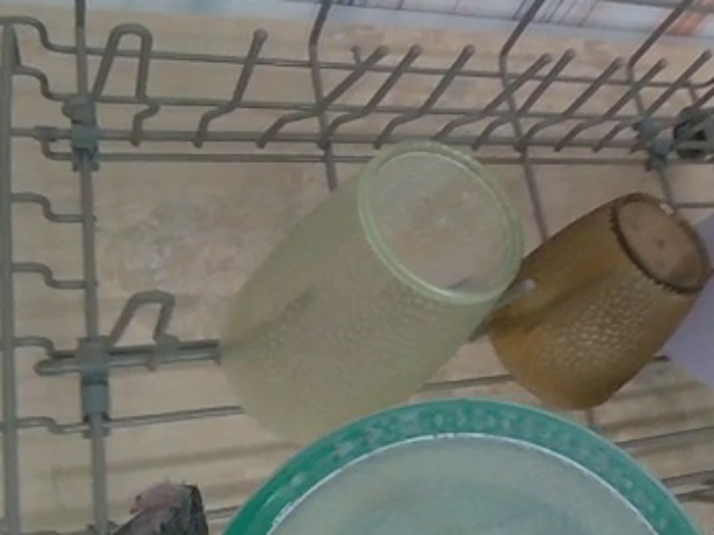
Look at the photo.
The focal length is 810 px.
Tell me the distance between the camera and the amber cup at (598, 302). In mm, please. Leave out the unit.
312
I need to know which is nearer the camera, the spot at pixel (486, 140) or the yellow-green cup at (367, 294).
yellow-green cup at (367, 294)
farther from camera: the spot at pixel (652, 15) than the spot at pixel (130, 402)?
Yes
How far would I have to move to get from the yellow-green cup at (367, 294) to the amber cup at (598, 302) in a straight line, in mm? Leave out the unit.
112
